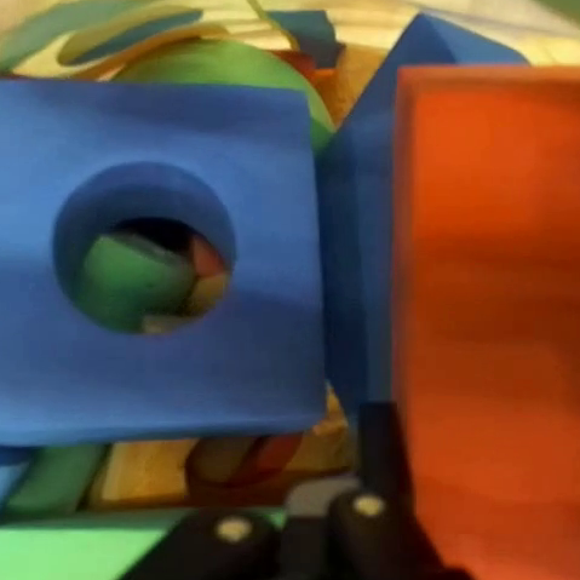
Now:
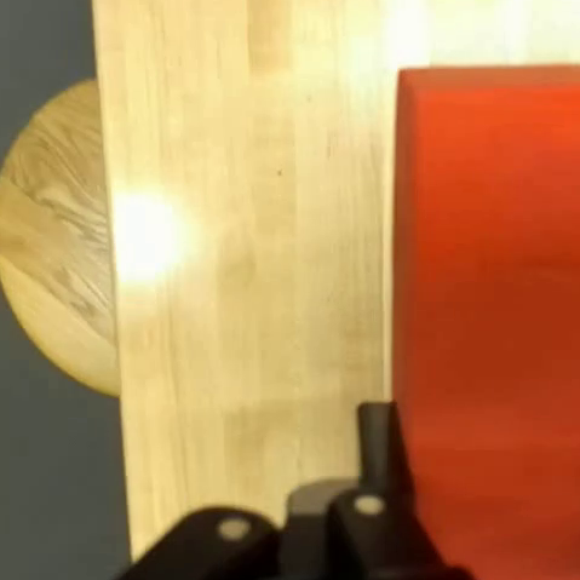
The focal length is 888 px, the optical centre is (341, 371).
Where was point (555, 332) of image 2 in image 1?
moved
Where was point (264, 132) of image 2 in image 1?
out of view
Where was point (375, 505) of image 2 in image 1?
on the gripper
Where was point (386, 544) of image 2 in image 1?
on the gripper
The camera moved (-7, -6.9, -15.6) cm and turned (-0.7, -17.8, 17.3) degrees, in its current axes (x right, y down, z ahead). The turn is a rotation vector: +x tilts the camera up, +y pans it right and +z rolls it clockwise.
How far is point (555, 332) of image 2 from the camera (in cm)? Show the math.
Same point in image 1: it moved, so can't triangulate
Depth ≈ 13.0 cm
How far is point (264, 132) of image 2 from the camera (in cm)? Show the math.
Same point in image 1: out of view, so can't triangulate
Depth ≈ 52.8 cm
